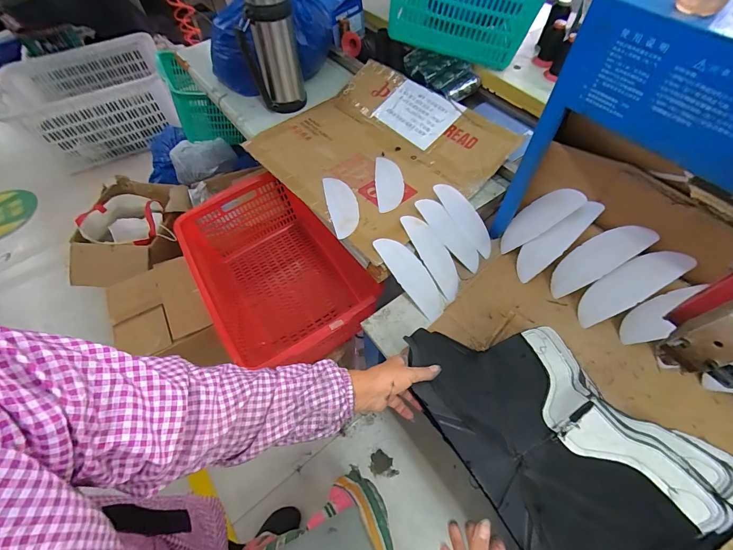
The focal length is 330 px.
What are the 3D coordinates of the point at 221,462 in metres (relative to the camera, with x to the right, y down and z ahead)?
(-0.162, 0.210, 0.374)

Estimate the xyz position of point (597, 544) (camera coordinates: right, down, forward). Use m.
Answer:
(0.280, 0.327, 0.406)

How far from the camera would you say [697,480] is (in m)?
0.37

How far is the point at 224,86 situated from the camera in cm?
105.5

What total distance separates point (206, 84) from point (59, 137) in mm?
1259

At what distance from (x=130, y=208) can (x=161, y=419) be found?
4.406 feet

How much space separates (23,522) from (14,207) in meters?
2.41

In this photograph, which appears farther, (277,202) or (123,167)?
(123,167)

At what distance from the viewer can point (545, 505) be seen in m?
0.43

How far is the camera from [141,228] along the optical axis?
4.185 feet

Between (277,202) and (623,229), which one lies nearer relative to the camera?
(623,229)

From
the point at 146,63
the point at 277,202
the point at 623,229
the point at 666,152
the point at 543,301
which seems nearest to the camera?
the point at 666,152

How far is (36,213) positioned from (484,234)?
2.33 metres

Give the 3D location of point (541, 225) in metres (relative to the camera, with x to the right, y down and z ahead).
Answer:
(0.348, -0.099, 0.665)

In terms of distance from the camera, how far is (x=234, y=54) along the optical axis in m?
0.93

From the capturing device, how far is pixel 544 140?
0.56m

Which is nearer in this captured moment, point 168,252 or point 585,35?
point 585,35

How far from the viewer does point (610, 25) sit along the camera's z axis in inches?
15.88

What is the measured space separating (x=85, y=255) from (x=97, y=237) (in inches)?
3.75

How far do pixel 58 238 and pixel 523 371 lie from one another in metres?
2.34

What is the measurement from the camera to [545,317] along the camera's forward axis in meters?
0.66

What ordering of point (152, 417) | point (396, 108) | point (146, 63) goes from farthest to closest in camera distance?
point (146, 63) → point (396, 108) → point (152, 417)

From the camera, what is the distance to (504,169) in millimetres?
784
